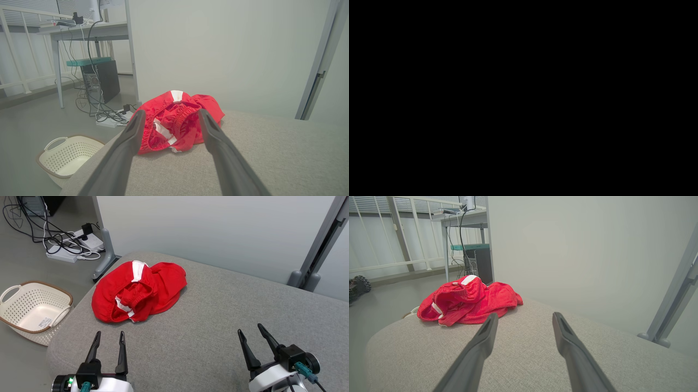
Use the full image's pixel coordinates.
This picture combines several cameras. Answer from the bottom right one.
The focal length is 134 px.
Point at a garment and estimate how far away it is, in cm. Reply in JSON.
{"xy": [468, 302], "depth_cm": 34.5}
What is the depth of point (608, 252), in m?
0.522
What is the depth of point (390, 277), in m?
2.042
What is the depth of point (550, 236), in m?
0.652
